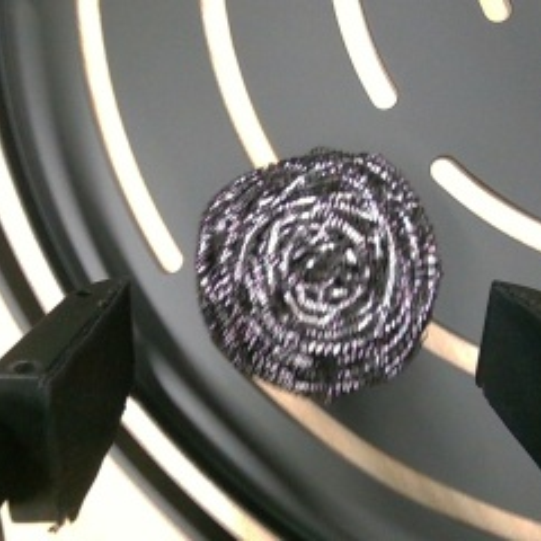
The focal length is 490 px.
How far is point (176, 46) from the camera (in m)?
0.15
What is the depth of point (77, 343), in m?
0.07
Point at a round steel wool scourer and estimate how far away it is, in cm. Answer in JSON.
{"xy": [321, 267], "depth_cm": 10.8}
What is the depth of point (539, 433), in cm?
7.9
